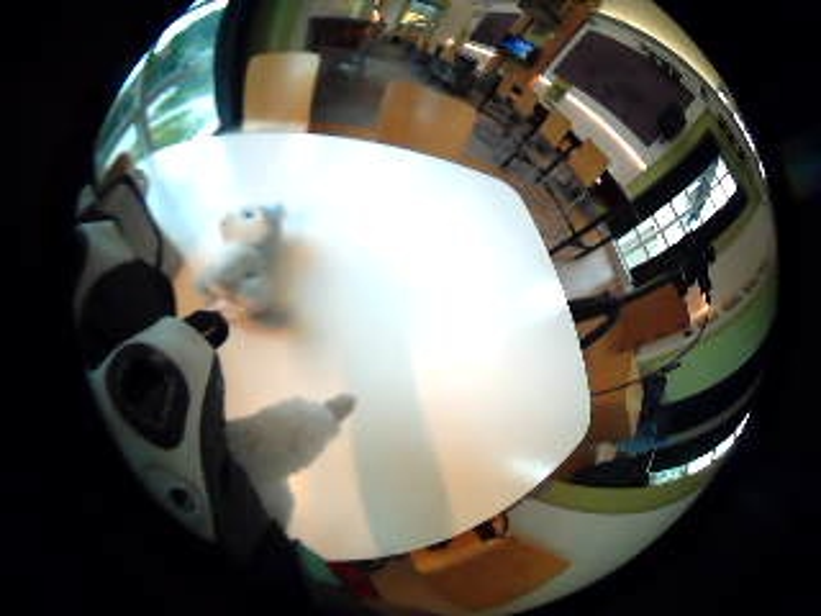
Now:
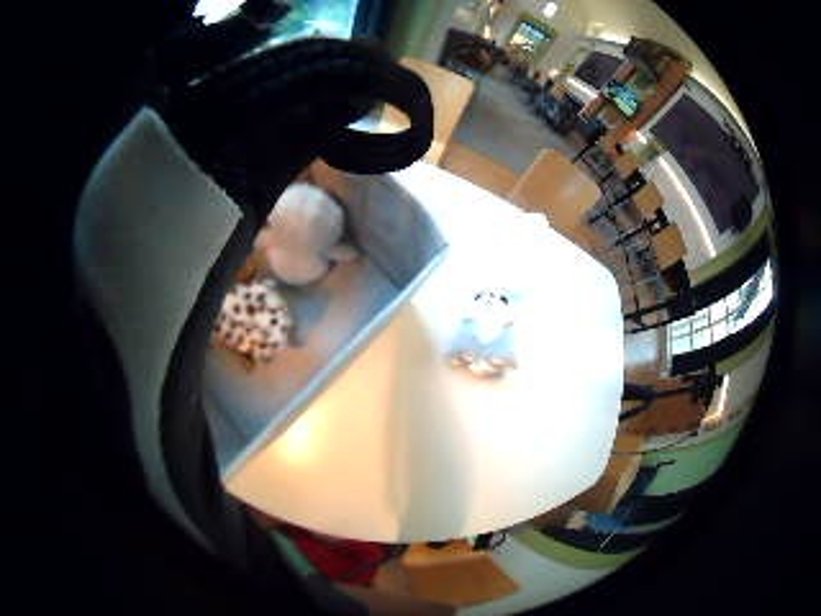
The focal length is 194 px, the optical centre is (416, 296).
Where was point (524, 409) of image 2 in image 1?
[362, 359]
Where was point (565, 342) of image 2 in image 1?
[425, 252]
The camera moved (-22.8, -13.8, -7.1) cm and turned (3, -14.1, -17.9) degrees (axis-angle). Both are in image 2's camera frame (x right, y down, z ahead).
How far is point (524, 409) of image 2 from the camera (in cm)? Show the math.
Match in image 1: (362, 359)
Lens distortion: too large to triangulate
Depth ≈ 29.4 cm
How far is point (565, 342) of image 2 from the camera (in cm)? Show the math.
Match in image 1: (425, 252)
Lens distortion: too large to triangulate
Depth ≈ 35.6 cm
